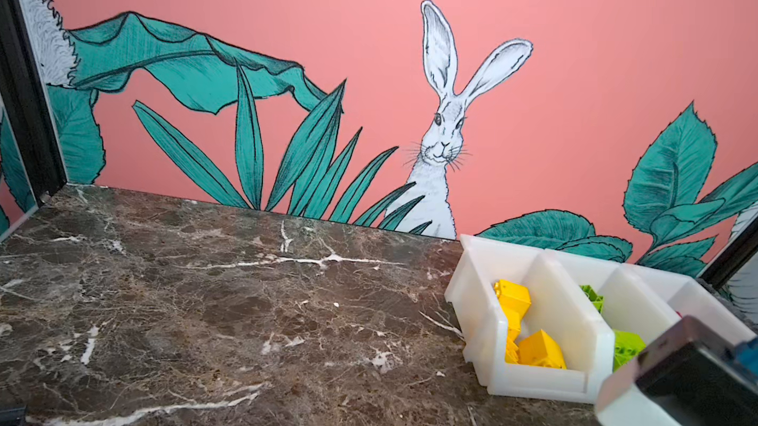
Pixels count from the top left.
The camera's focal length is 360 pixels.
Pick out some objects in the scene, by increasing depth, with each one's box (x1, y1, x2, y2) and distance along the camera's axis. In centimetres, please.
yellow toy brick: [518, 330, 567, 369], 39.0 cm
white divided bin: [446, 236, 741, 403], 40.0 cm
yellow toy brick: [493, 280, 531, 320], 45.7 cm

